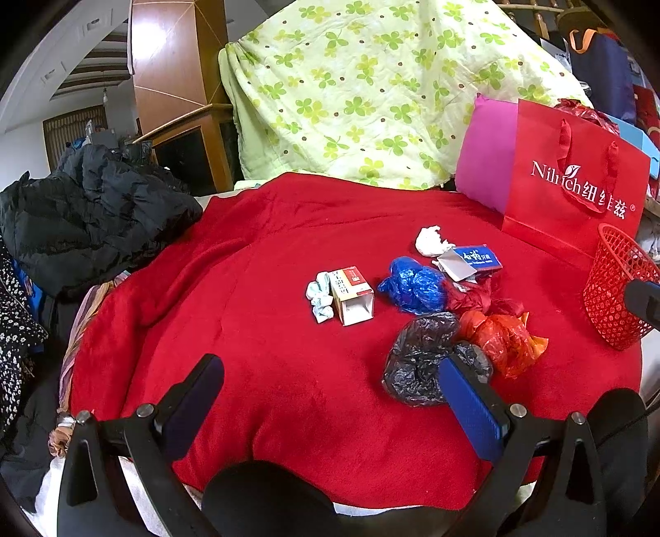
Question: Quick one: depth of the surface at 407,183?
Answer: Depth: 88.2 centimetres.

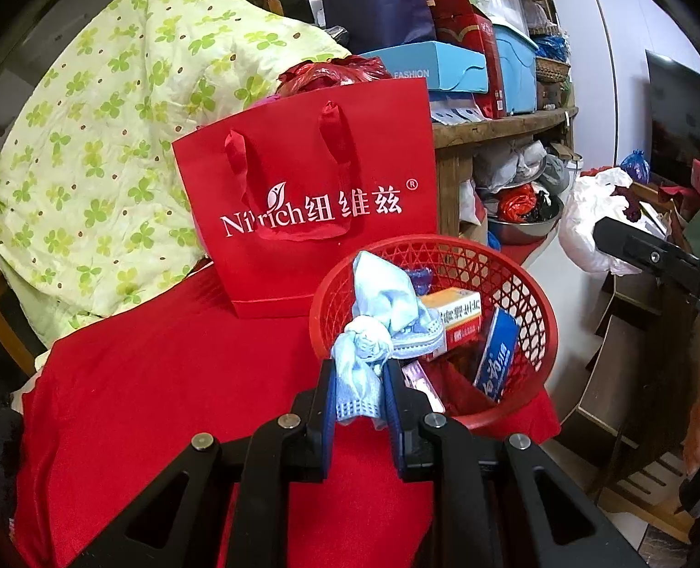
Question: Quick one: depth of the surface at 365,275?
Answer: Depth: 13.1 centimetres.

